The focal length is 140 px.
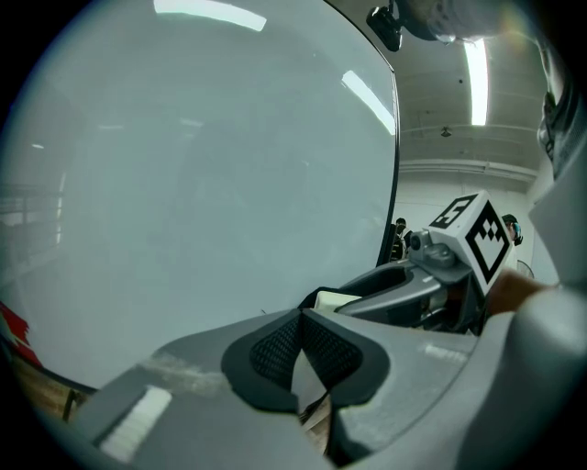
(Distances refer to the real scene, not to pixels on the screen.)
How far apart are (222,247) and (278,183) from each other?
86 mm

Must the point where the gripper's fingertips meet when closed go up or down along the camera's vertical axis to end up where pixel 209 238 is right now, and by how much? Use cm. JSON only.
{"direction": "up", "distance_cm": 5.2}

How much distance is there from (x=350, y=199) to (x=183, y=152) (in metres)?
0.213

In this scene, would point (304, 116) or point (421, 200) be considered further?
point (421, 200)

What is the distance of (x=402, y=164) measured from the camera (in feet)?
6.953

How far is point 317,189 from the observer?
167 millimetres

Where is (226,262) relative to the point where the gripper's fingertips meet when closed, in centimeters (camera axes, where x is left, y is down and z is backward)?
(7.6, -2.8, -1.5)

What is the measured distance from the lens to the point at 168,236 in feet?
0.305

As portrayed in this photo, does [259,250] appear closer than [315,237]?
Yes

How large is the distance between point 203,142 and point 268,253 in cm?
12.5

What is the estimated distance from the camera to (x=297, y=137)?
0.139 metres

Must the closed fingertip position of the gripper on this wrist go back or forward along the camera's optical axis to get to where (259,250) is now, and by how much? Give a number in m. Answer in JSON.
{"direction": "forward", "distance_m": 0.032}

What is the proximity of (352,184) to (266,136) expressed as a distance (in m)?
0.143

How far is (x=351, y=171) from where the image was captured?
0.634ft

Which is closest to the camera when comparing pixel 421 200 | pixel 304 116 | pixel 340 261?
pixel 304 116

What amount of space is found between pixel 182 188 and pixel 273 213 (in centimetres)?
8.8

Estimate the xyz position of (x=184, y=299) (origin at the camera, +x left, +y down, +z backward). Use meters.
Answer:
(0.108, 0.062, -0.106)

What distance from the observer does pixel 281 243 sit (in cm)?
15.5

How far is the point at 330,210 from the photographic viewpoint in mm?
184

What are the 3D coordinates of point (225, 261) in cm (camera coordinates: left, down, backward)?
(6.9, 2.4, -12.4)

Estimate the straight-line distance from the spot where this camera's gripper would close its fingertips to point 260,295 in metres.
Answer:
0.066

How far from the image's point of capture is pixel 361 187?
8.31 inches

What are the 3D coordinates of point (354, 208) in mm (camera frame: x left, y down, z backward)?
(-93, -44, -210)

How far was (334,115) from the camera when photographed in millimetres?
158

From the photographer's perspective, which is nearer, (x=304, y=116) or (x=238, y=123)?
(x=238, y=123)

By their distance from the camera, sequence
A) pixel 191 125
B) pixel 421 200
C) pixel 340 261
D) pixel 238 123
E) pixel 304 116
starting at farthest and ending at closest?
pixel 421 200 > pixel 340 261 > pixel 304 116 > pixel 238 123 > pixel 191 125

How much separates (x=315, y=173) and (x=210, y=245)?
0.462 ft
